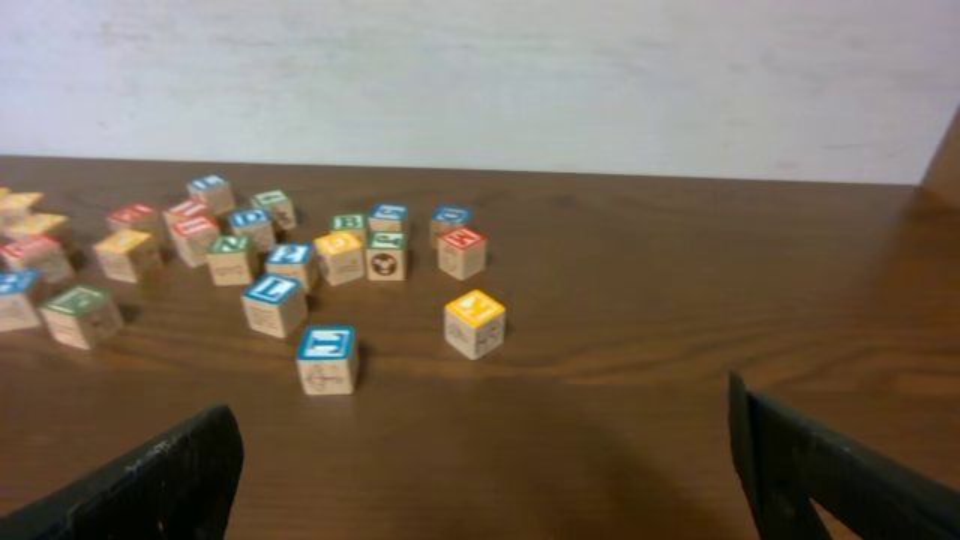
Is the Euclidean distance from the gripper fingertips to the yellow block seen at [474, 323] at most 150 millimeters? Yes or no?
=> no
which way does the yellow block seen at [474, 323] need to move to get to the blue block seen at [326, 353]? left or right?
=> left
